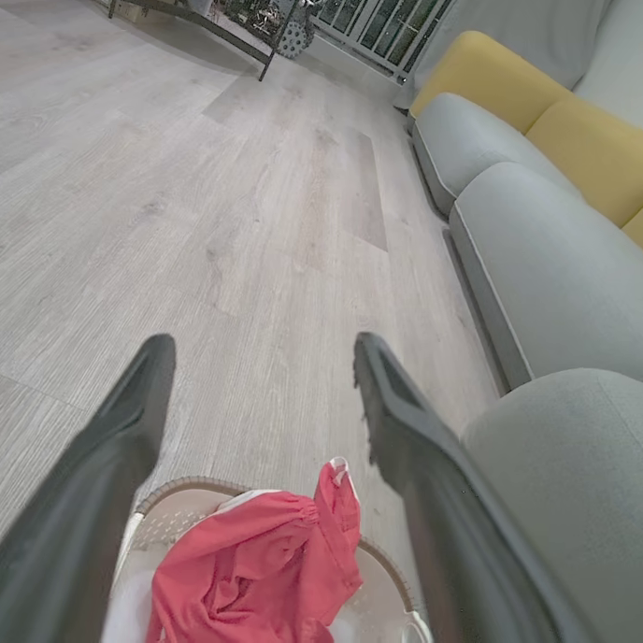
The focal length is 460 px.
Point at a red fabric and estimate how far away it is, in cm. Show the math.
Location: (256, 576)
Endpoints: (167, 553), (353, 553)
Apparent size = 353 - 167 = 186 px
Physical size ≈ 18.2 cm
Distance = focal length × physical size / apparent size = 460 × 18.2 / 186 = 45.0 cm
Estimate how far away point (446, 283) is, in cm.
148.4
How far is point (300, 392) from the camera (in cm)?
82.3
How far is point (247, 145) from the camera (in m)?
1.569
